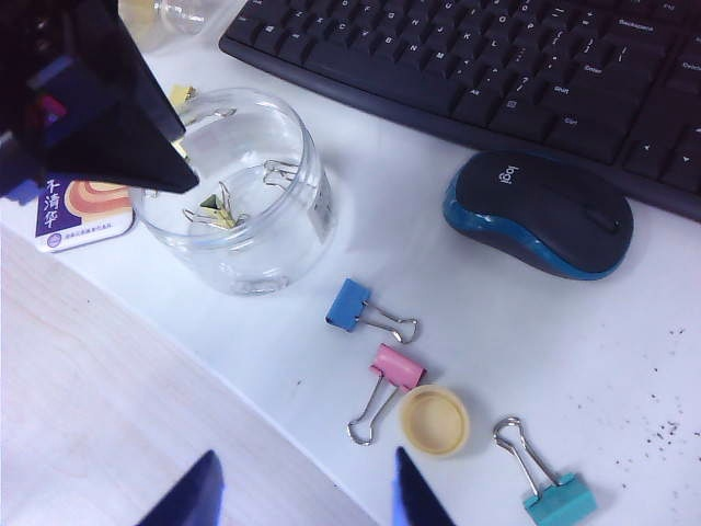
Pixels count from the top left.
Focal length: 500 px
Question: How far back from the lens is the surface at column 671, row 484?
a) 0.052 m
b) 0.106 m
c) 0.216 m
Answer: c

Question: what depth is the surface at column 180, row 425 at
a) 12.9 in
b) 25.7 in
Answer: a

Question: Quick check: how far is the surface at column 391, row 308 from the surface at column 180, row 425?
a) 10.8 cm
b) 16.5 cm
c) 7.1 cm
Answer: b

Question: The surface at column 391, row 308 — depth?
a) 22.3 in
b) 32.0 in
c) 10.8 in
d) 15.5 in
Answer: c

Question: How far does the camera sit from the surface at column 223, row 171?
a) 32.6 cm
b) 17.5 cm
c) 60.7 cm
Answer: a

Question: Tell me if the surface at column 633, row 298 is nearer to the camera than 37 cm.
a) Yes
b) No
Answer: a

